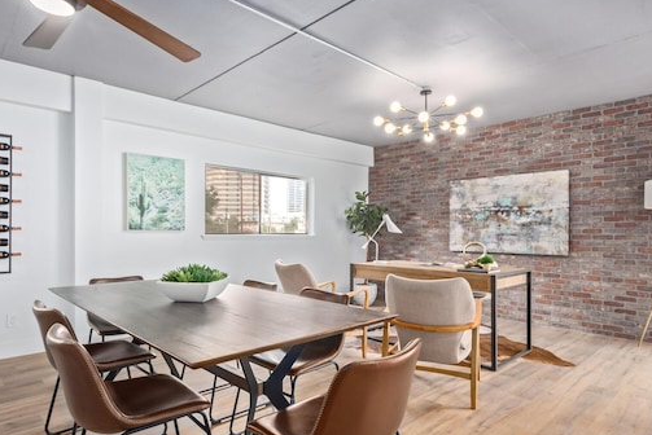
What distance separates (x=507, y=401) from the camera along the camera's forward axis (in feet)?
9.18

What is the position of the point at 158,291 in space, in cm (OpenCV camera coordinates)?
(-103, 46, 252)

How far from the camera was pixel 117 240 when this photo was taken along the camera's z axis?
426 centimetres

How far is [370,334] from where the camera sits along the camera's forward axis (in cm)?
434

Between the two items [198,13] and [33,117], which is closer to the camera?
[198,13]

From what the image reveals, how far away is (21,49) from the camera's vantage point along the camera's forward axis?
3.36 metres

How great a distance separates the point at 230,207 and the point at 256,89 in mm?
1680

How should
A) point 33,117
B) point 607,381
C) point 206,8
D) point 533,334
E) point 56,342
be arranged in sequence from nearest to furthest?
point 56,342 < point 206,8 < point 607,381 < point 33,117 < point 533,334

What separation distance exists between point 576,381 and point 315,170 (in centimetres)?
425

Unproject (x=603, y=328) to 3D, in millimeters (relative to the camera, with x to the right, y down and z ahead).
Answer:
(3064, 1228, 4561)

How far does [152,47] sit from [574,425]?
3936 millimetres

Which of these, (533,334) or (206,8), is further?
(533,334)

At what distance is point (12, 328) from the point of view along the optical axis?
368cm

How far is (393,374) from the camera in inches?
49.7

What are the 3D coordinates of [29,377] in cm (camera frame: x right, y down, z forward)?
(-231, 125, 318)

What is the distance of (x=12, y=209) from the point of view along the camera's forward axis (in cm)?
371

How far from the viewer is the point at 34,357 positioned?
3659 mm

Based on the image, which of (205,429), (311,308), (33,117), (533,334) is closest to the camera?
(205,429)

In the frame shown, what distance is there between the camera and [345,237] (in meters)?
6.78

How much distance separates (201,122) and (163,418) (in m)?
3.94

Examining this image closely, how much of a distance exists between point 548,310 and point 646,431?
2719mm

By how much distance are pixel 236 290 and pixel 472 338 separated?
1.69 meters
